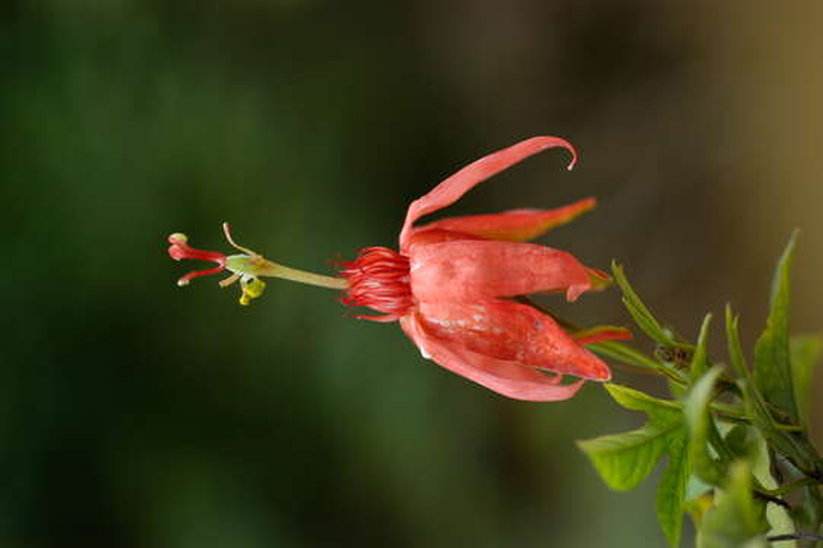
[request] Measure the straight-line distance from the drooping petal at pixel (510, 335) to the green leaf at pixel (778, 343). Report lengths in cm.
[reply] Around 5.3 cm
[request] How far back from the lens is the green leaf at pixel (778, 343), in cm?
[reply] Around 22.6 cm
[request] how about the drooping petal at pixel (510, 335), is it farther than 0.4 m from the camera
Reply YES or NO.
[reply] NO
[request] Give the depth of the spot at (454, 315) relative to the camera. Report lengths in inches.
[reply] Around 9.0 in
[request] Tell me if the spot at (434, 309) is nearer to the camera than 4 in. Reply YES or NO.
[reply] NO
